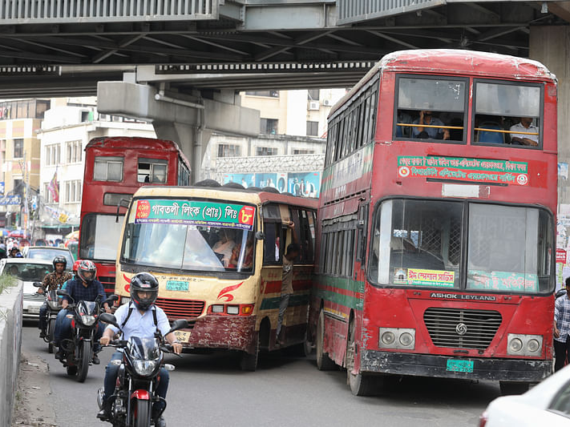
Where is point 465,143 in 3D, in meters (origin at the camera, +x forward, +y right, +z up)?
(13.23, 2.22, 0.87)

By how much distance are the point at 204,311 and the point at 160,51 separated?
52.4 ft

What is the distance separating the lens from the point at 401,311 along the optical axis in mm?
12812

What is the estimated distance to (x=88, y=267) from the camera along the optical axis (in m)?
15.1

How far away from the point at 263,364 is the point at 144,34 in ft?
38.3

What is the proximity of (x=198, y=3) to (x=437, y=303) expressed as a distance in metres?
14.1

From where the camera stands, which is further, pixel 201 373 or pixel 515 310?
pixel 201 373

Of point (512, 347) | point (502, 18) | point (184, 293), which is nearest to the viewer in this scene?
point (512, 347)

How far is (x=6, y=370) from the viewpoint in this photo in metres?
6.87

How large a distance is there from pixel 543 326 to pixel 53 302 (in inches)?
289

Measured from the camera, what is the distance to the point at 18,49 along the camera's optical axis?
31.9 meters

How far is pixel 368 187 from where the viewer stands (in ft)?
44.0

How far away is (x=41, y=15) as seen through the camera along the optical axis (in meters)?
26.3

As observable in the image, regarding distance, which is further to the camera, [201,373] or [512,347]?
[201,373]

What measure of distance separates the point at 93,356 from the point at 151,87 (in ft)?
86.1

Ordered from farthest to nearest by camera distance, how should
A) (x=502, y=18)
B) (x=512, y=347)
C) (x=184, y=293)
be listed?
(x=502, y=18) → (x=184, y=293) → (x=512, y=347)

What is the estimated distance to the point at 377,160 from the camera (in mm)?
13176

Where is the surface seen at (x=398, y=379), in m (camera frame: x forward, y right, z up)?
(16.46, 1.75, -2.55)

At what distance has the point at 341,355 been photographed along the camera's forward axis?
14790mm

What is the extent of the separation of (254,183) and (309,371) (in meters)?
58.6

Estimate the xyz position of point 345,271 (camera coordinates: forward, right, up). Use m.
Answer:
(15.27, 0.86, -0.82)

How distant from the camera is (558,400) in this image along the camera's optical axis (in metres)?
5.40

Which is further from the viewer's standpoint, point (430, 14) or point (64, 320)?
point (430, 14)
